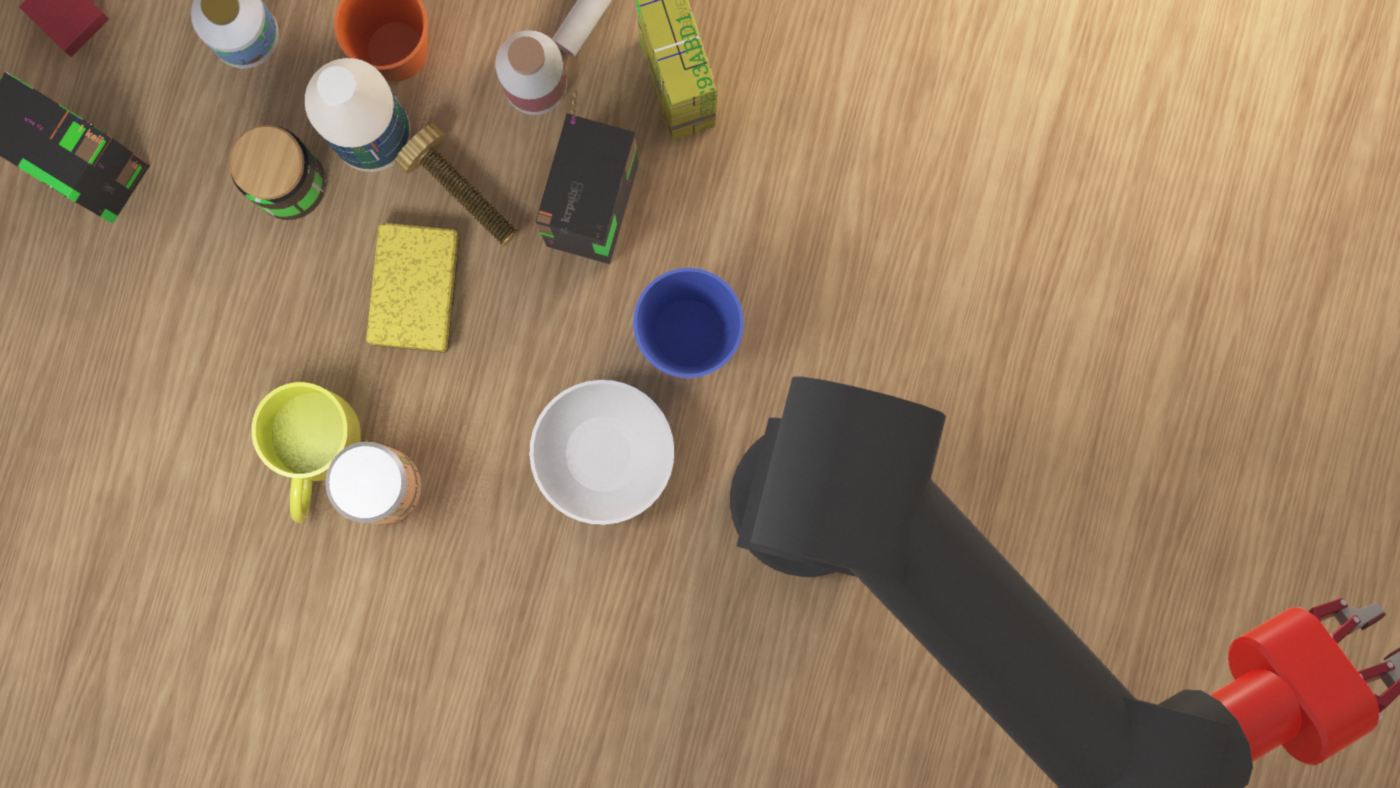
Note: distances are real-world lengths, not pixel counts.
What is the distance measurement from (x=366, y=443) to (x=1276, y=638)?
2.464 ft

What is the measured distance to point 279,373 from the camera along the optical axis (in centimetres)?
220.1

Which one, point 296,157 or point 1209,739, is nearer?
point 1209,739

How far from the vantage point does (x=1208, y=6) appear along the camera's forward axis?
2.225 m

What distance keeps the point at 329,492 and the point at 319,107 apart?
0.311 metres

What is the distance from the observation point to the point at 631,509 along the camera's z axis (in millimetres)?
2162

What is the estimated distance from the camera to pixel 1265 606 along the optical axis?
7.192ft

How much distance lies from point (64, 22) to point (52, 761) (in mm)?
633

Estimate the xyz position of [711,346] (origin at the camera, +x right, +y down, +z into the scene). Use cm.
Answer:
(1.0, -4.1, 220.0)

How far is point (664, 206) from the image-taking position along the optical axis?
2.211m

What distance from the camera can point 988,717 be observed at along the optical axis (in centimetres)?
218.5

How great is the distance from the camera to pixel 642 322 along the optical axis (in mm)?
2131

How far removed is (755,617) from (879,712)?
0.134 m

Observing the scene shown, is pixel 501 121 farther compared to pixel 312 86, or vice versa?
pixel 501 121

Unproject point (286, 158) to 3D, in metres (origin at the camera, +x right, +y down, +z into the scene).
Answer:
(-0.338, -0.192, 2.083)

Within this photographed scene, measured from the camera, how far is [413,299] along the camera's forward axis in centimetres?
217.4
